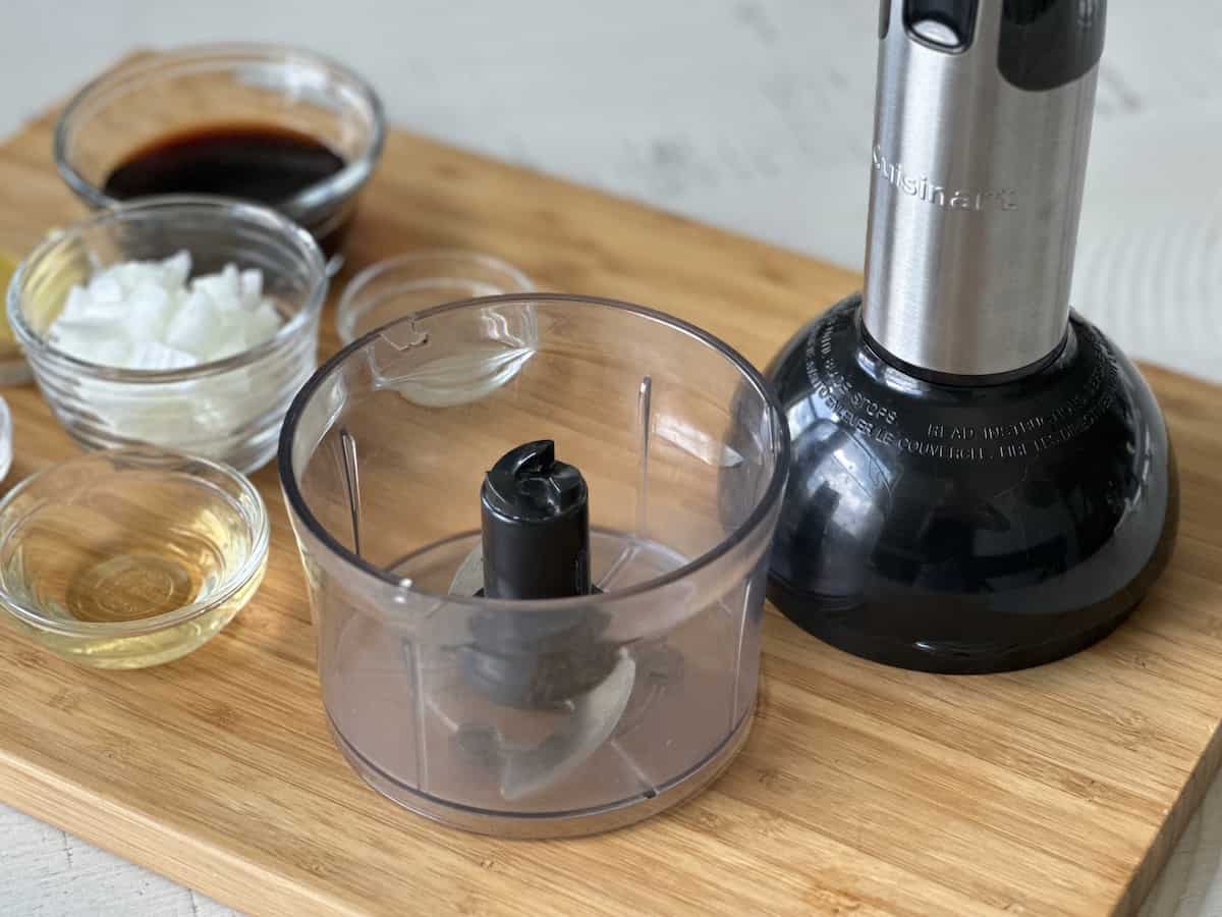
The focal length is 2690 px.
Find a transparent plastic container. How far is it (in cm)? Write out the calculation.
Location: (537, 661)
Endpoints: (525, 299), (548, 833)
Size in the image = √((548 − 525)² + (833 − 299)²) = 534 px
Physical size ≈ 12.5 cm
Distance = focal length × physical size / size in the image = 2690 × 12.5 / 534 = 63.0 cm
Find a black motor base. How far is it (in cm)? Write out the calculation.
Location: (966, 501)
Endpoints: (787, 494), (1175, 513)
Size in the image = √((1175 − 787)² + (513 − 494)²) = 388 px
Physical size ≈ 9.1 cm
Distance = focal length × physical size / size in the image = 2690 × 9.1 / 388 = 63.1 cm
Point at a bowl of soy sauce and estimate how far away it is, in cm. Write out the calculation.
Location: (227, 132)
Endpoints: (56, 127), (384, 140)
Size in the image = √((384 − 56)² + (140 − 127)²) = 328 px
Physical size ≈ 10.2 cm
Distance = focal length × physical size / size in the image = 2690 × 10.2 / 328 = 83.7 cm
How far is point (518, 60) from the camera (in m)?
1.01
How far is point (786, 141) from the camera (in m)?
0.95
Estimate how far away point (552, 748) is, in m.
0.61
